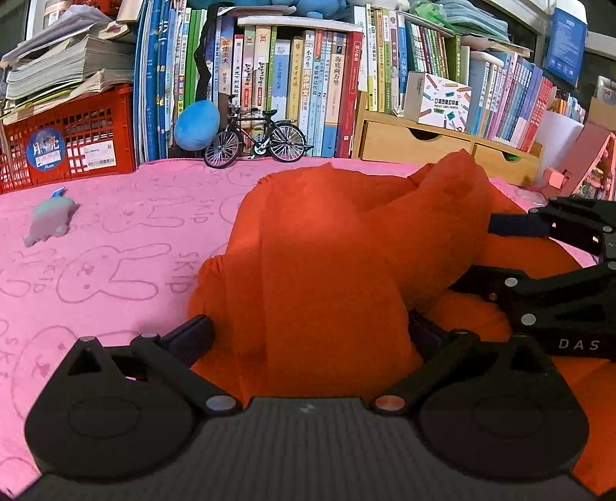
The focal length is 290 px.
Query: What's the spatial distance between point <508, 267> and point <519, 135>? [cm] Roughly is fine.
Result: They're about 61 centimeters apart.
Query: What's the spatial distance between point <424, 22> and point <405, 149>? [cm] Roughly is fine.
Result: They're about 28 centimeters apart.
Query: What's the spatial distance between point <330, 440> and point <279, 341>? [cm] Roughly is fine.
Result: They're about 4 centimeters apart.
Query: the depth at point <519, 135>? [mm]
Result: Somewhere near 504 millimeters.
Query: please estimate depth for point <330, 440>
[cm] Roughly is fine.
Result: 5 centimeters, roughly.
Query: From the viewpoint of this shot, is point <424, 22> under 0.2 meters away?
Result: no
